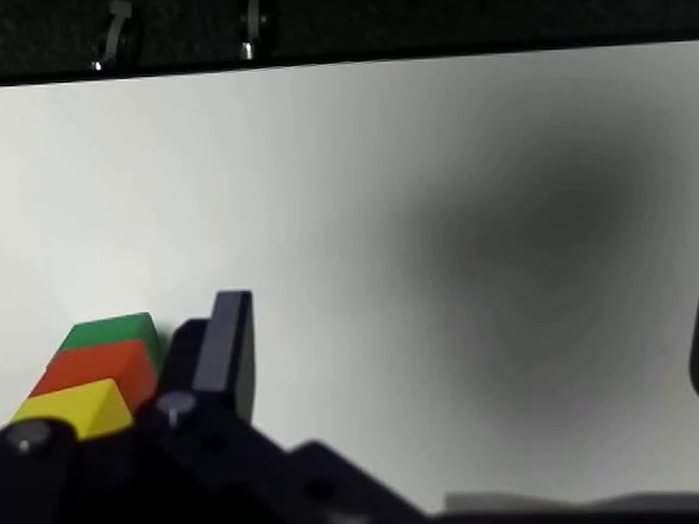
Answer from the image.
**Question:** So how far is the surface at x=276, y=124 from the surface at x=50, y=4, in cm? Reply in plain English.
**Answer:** Straight-line distance, the surface at x=276, y=124 to the surface at x=50, y=4: 85.6 centimeters.

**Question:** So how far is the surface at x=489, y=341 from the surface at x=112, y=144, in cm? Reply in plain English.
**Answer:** Straight-line distance, the surface at x=489, y=341 to the surface at x=112, y=144: 23.5 centimeters.

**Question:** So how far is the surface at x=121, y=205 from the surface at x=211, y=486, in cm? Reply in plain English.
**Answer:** Straight-line distance, the surface at x=121, y=205 to the surface at x=211, y=486: 38.3 centimeters.

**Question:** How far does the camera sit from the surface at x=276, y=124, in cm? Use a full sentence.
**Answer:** The surface at x=276, y=124 appears at a camera distance of 44.0 centimeters.

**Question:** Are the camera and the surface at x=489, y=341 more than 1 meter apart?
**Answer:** no

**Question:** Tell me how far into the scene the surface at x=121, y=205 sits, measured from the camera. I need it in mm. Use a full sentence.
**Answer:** The camera sees the surface at x=121, y=205 at a depth of 463 millimeters.

